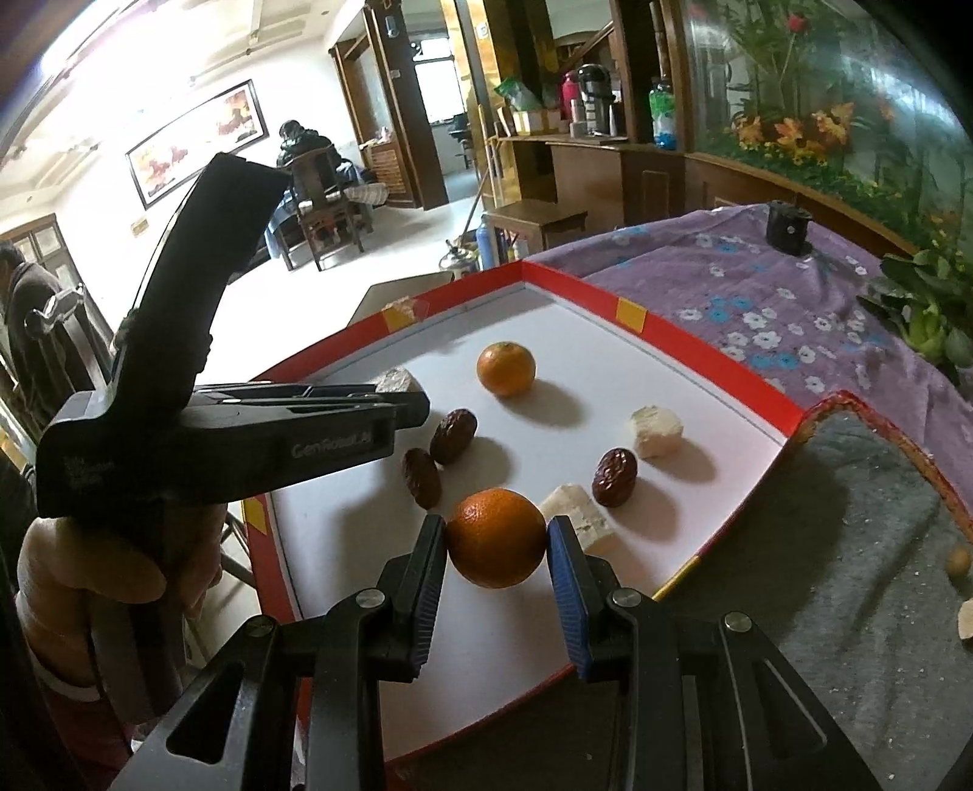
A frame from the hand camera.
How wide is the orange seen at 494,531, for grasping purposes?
Somewhere near 0.031 m.
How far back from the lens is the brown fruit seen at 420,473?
The camera is 0.169 m from the brown fruit seen at 420,473.
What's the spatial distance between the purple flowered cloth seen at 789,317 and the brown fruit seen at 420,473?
Just about 0.337 m.
